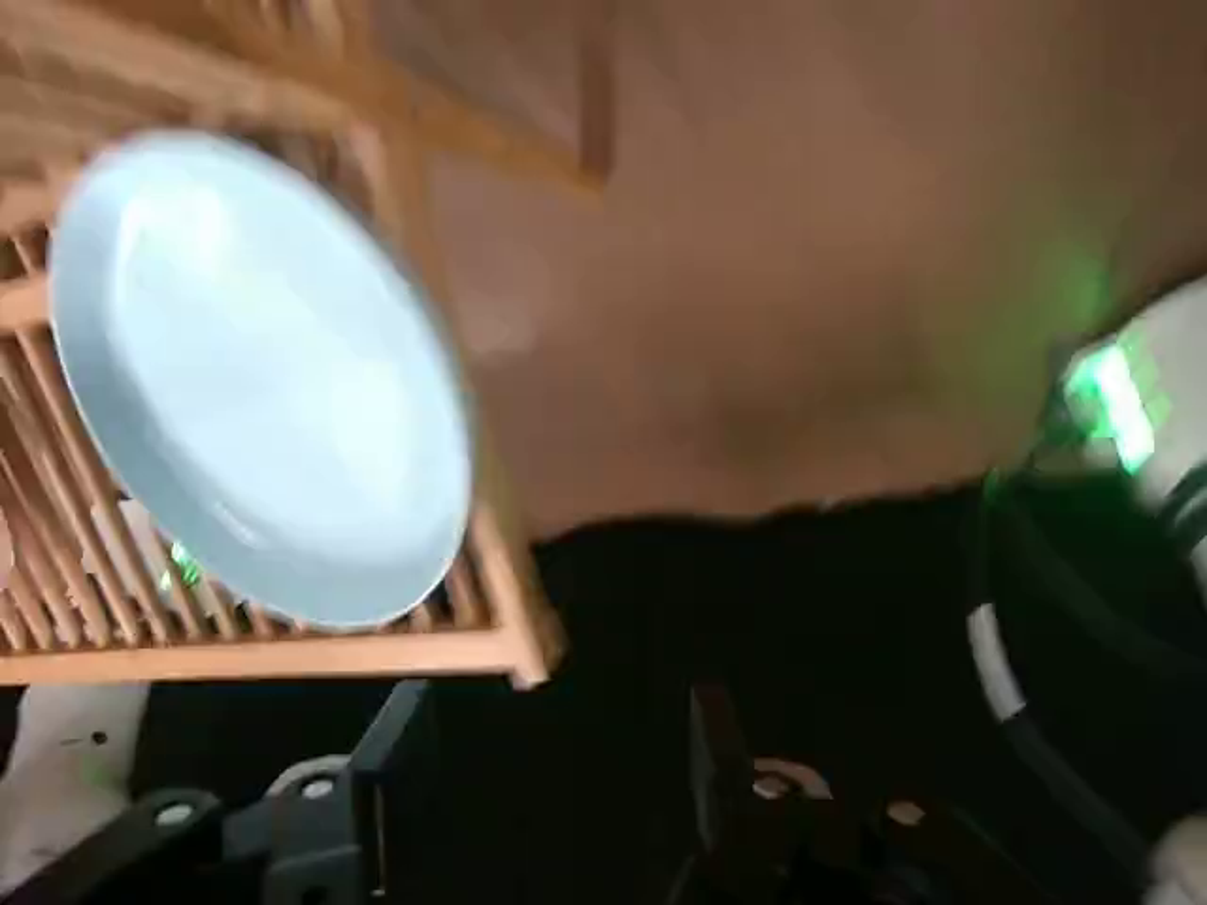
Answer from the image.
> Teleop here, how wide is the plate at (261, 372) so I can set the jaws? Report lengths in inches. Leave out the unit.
6.8
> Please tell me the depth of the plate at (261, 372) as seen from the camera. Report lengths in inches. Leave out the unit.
10.5
